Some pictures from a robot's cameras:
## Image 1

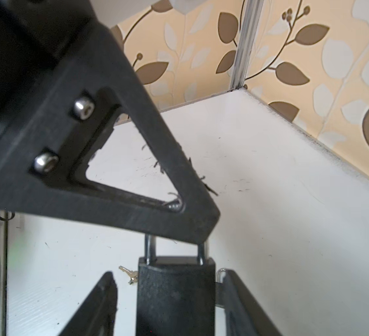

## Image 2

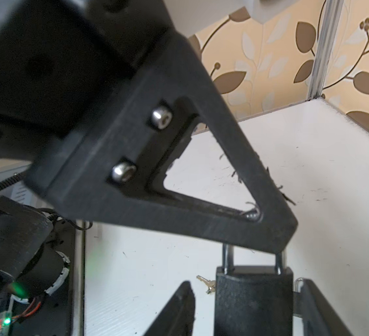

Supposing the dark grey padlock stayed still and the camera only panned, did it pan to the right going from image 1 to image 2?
no

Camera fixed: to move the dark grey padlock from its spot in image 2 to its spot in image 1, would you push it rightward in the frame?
no

